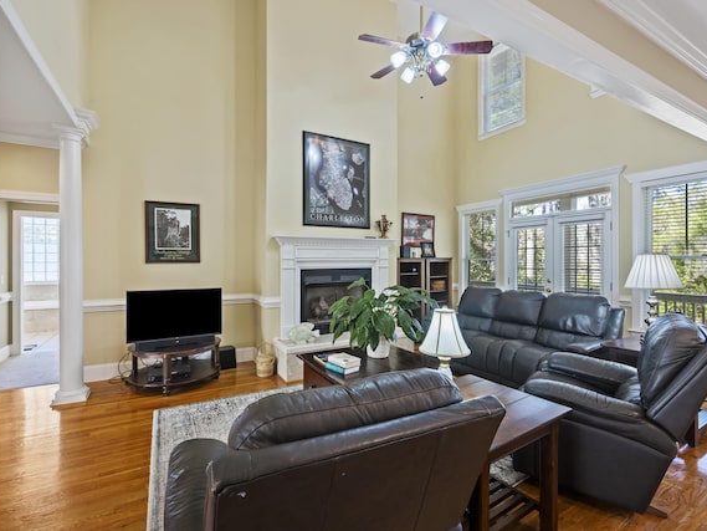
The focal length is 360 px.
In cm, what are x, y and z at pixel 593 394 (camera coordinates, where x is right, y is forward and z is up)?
(131, 197, -71)

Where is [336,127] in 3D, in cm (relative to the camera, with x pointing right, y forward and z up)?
(-24, 508, 192)

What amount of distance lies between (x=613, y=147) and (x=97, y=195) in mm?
6183

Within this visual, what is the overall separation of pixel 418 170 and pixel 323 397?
19.5 ft

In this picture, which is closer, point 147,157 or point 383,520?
point 383,520

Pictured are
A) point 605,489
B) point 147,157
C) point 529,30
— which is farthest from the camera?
point 147,157

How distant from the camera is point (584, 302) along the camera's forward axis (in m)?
3.69

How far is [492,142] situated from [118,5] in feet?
18.0

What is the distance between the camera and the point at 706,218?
12.5 feet

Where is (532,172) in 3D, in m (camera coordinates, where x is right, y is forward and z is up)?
(2.72, 5.48, 1.41)

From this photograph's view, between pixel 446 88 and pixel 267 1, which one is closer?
pixel 267 1

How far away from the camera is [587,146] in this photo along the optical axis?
15.7ft

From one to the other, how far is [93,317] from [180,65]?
10.5 ft

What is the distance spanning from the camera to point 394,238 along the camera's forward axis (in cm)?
557

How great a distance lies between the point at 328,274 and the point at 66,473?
3219mm

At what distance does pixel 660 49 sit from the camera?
6.89 ft

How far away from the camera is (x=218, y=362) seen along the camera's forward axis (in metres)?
4.17

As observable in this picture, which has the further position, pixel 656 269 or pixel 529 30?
pixel 656 269

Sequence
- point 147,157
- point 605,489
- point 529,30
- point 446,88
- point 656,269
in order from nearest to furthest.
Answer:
1. point 529,30
2. point 605,489
3. point 656,269
4. point 147,157
5. point 446,88

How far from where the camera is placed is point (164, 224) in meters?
4.47

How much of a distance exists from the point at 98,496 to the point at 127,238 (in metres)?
2.96

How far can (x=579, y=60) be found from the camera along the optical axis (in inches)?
66.3

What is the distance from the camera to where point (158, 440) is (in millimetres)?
2779
